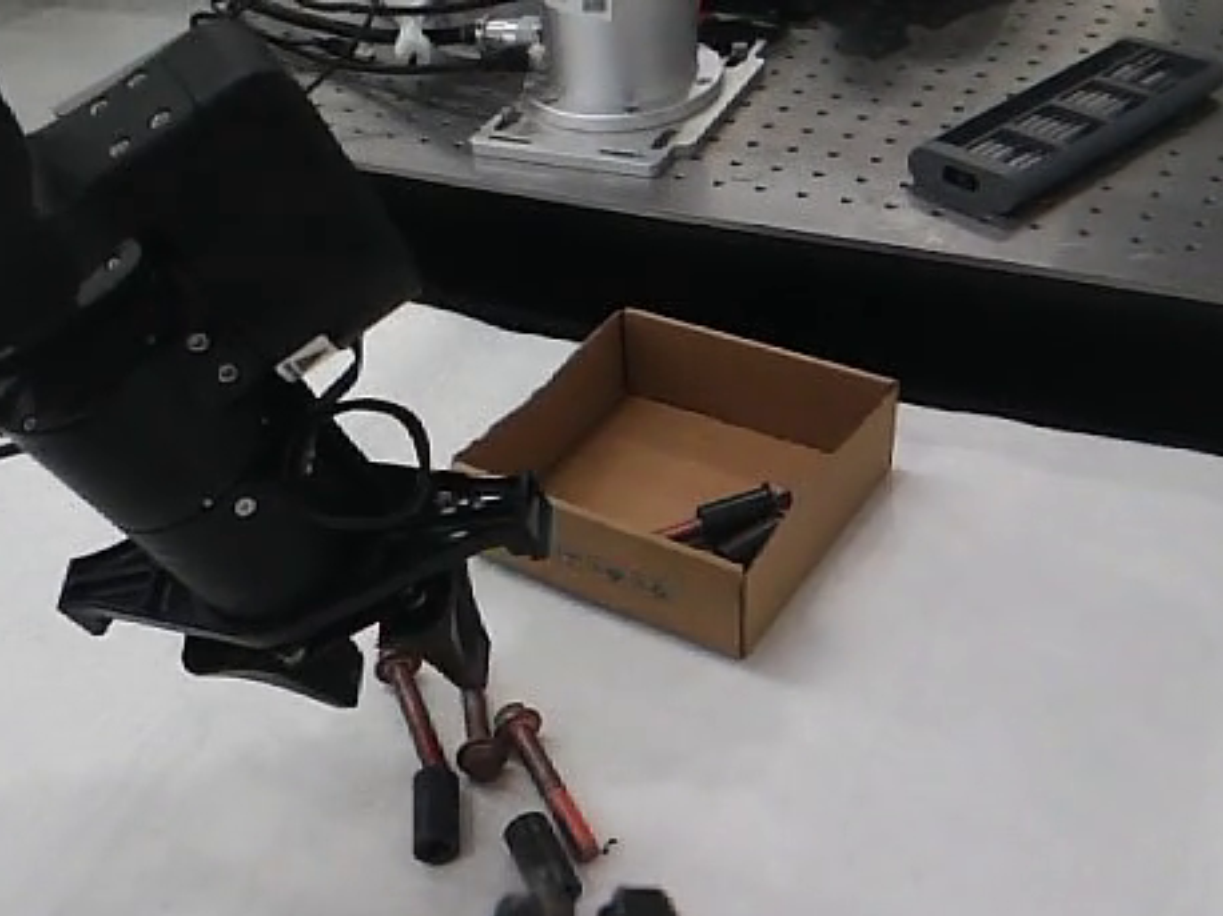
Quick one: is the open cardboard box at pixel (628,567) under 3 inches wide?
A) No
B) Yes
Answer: A) No
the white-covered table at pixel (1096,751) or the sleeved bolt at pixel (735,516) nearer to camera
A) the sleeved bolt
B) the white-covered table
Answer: B) the white-covered table
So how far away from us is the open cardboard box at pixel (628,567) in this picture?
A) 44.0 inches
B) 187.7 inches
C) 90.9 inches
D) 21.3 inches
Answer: D) 21.3 inches
